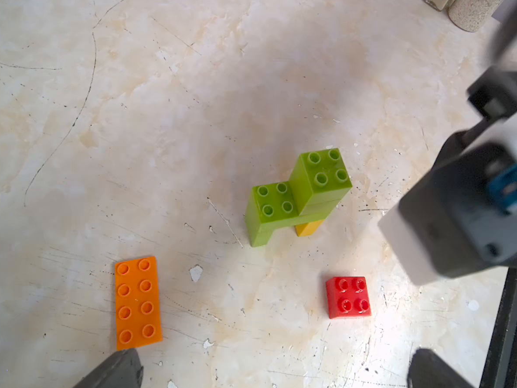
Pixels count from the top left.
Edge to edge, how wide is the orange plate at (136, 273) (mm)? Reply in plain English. I'd say 33 millimeters.
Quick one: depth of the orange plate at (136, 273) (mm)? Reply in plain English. Estimated at 241 millimeters.
